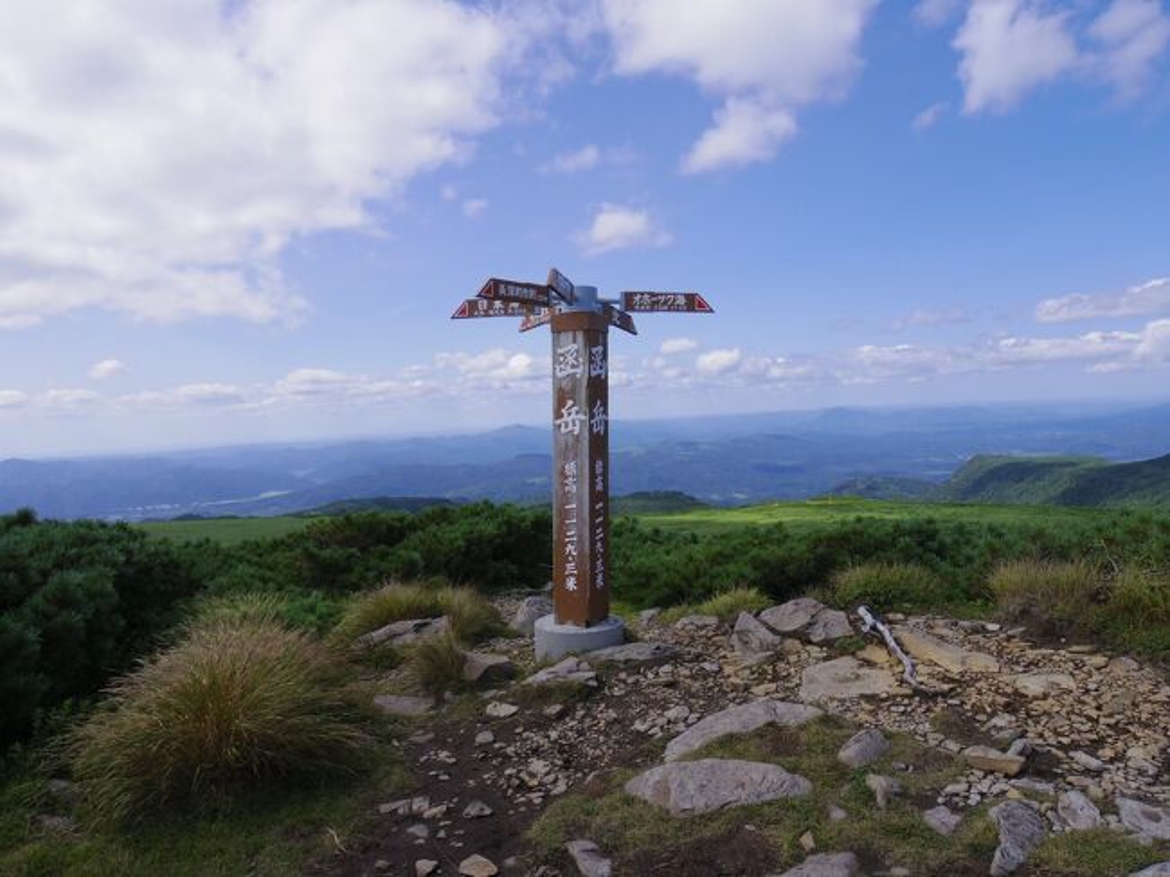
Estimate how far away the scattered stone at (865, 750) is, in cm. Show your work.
Edges: (844, 765), (882, 733)
Real size ≈ 29.9 cm
Size in the image = √((882 - 844)² + (765 - 733)²) = 50 px
Focal length ≈ 770 px
Distance = focal length × real size / size in the image = 770 × 29.9 / 50 = 460.5 cm
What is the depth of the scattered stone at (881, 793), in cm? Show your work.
Edges: (865, 784), (900, 784)
Real size ≈ 18.8 cm
Size in the image = 900 - 865 = 35 px
Distance = focal length × real size / size in the image = 770 × 18.8 / 35 = 413.6 cm
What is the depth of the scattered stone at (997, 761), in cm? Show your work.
Edges: (962, 752), (1025, 769)
Real size ≈ 36.9 cm
Size in the image = √((1025 - 962)² + (769 - 752)²) = 65 px
Distance = focal length × real size / size in the image = 770 × 36.9 / 65 = 437.1 cm
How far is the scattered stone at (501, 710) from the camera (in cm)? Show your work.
Edges: (485, 707), (517, 712)
Real size ≈ 26.0 cm
Size in the image = √((517 - 485)² + (712 - 707)²) = 32 px
Distance = focal length × real size / size in the image = 770 × 26.0 / 32 = 625.6 cm
